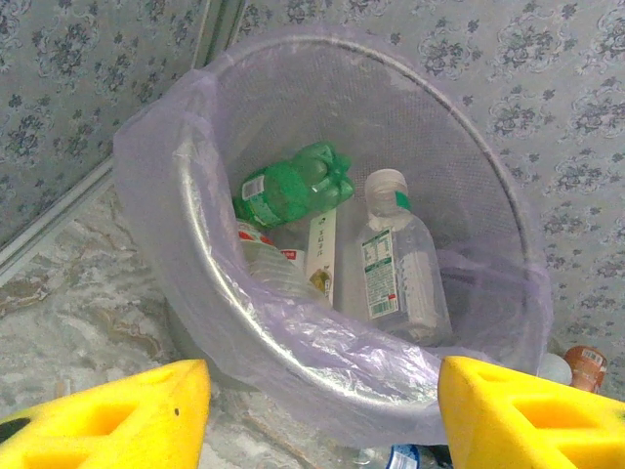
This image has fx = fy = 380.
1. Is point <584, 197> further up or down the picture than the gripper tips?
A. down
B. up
B. up
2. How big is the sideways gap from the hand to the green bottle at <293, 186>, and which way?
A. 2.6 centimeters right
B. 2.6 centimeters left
B. 2.6 centimeters left
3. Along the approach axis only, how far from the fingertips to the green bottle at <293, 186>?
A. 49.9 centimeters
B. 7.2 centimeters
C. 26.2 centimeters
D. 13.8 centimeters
C. 26.2 centimeters
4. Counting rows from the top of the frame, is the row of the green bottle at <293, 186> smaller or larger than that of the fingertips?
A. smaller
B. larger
A. smaller
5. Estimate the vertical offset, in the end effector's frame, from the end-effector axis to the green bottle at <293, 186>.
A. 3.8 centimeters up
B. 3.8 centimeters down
B. 3.8 centimeters down
